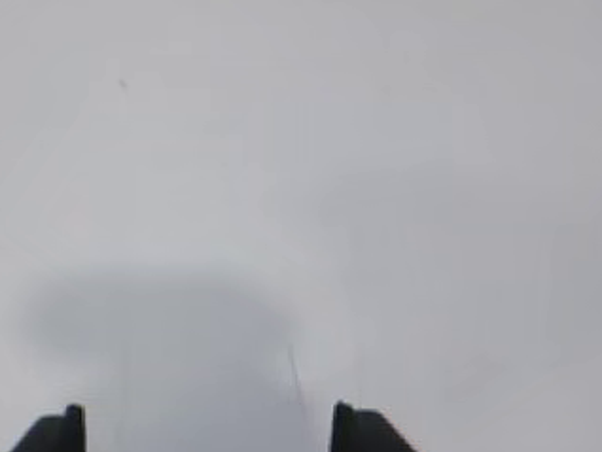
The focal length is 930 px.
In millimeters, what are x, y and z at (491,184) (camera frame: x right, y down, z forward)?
(87, -19, 441)

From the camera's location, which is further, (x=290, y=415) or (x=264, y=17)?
(x=264, y=17)

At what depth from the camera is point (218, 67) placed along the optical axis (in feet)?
1.519

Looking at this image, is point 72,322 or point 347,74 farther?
point 347,74

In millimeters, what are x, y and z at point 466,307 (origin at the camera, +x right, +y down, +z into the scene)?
(69, 34, 395)

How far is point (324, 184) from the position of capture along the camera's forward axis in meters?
0.425

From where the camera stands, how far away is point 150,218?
0.398m

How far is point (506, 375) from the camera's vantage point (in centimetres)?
37.8

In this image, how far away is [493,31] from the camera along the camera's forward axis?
509 mm

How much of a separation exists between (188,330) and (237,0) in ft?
0.674

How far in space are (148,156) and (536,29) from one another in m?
0.226

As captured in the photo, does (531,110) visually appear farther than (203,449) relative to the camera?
Yes

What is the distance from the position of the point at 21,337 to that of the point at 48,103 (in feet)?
0.422

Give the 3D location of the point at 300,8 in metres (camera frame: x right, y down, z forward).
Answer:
(-0.001, -0.114, 0.499)

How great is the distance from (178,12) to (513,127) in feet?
0.584

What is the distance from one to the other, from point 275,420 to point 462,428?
72 mm

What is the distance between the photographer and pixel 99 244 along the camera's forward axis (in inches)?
15.16

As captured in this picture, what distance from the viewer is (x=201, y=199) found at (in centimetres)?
40.9

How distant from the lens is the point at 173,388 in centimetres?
34.9

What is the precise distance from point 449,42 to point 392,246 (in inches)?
5.59

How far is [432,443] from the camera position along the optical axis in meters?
0.353
